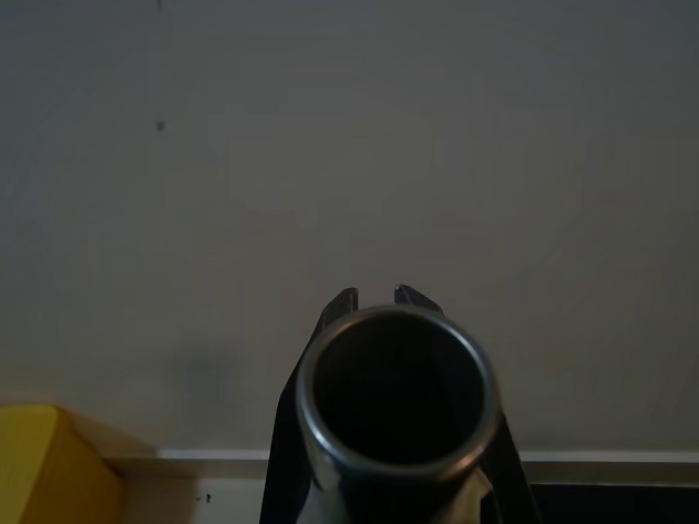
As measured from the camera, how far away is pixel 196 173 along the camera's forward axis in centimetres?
36.7

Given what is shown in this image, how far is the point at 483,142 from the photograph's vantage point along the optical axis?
1.094ft

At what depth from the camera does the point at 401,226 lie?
15.34 inches

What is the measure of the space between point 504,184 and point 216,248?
261 millimetres

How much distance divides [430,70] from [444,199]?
0.107m

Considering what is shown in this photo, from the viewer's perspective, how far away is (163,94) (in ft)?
1.061

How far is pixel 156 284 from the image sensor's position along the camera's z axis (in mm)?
454

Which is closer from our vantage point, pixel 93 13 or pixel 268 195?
pixel 93 13

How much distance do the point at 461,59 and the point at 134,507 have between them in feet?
2.876

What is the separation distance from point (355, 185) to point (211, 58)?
14.0 centimetres

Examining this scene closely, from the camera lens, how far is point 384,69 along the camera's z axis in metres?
0.302

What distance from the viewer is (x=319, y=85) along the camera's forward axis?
12.30 inches

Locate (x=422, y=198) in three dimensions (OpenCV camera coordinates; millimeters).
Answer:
(60, -52, 370)

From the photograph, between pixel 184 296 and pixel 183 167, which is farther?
pixel 184 296

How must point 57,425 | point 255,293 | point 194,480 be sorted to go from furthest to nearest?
point 194,480, point 57,425, point 255,293

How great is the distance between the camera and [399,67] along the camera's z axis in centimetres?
30.1

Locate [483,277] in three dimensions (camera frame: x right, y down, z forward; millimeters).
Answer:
(127, 15, 423)

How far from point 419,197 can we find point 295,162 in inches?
4.14

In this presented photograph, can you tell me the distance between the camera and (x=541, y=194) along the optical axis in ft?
1.182

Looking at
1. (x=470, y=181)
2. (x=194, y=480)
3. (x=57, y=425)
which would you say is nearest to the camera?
(x=470, y=181)

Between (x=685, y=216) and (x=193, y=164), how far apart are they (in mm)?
408

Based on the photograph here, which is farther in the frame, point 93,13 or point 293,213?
point 293,213

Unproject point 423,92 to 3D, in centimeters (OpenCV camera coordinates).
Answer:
(5.2, -11.8, 31.1)
